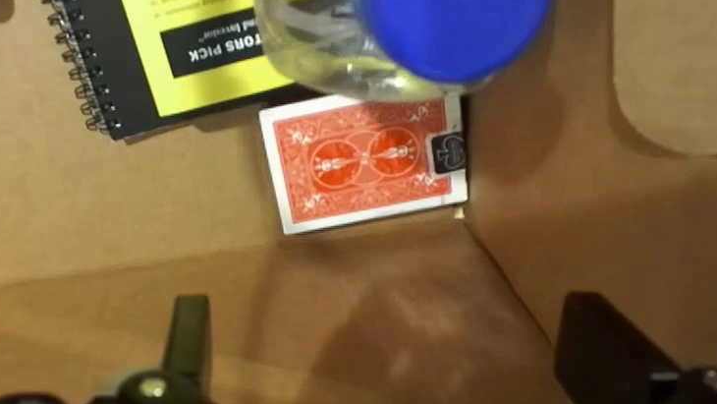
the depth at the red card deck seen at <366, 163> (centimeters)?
Roughly 33.6 cm.
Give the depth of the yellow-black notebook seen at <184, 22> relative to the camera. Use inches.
Roughly 11.2 in.
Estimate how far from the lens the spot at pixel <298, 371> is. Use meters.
Roughly 0.271 m.
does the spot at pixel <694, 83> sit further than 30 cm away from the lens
Nope.
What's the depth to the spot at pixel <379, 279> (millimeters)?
Roughly 328 mm.
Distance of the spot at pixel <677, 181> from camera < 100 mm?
Nope.
